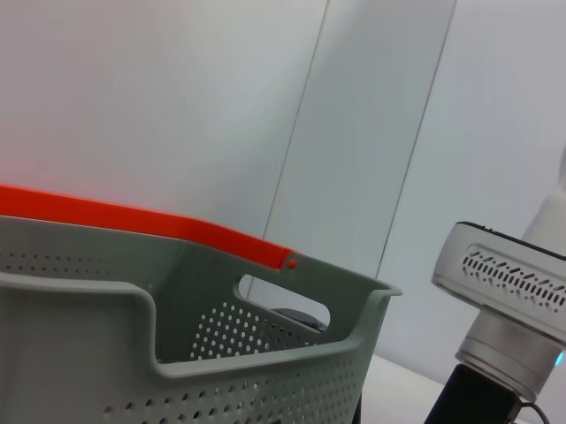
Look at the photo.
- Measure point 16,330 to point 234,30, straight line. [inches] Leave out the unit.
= 17.9
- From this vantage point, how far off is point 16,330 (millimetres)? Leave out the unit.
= 180
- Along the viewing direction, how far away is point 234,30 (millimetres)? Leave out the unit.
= 569
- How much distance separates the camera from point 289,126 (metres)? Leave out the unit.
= 0.685
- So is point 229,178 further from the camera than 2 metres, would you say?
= No
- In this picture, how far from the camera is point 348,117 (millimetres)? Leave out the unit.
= 783
